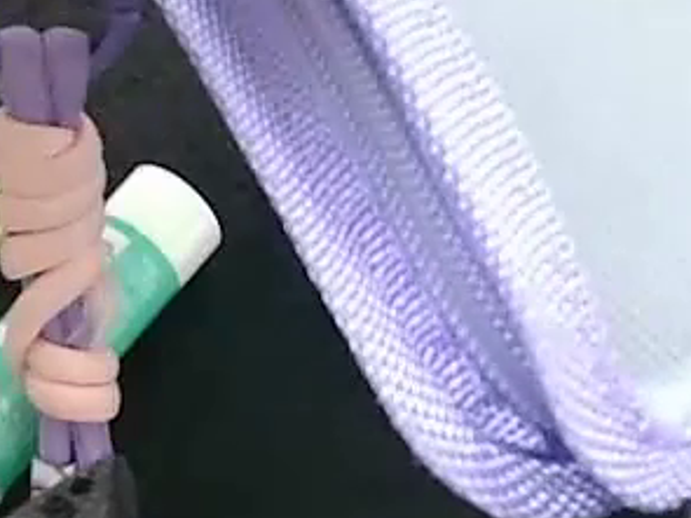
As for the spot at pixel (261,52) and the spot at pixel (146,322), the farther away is the spot at pixel (146,322).
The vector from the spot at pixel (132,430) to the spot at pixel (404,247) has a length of 3.3 in.
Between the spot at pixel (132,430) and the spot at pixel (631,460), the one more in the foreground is the spot at pixel (631,460).
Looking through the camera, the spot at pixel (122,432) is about 7.2 in away.
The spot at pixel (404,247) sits 4.7 in from the camera.
